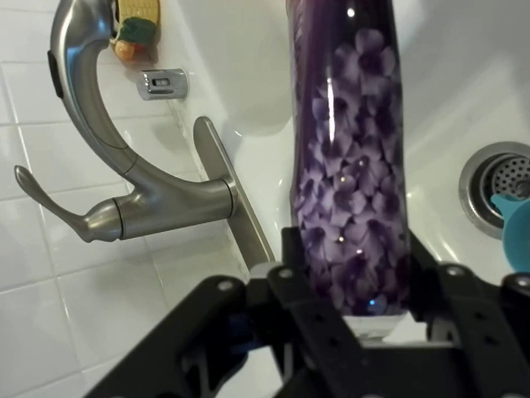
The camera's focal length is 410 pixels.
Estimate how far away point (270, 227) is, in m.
0.493
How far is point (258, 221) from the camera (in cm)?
51.0
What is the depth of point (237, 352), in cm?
12.0
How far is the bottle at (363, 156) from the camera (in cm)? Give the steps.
Real size ~ 3.7 cm
Edges: (294, 160), (402, 154)
Size in the image = sqrt((402 - 294)**2 + (160 - 154)**2) = 108 px
Depth = focal length * real size / size in the image = 410 * 3.7 / 108 = 14.0 cm
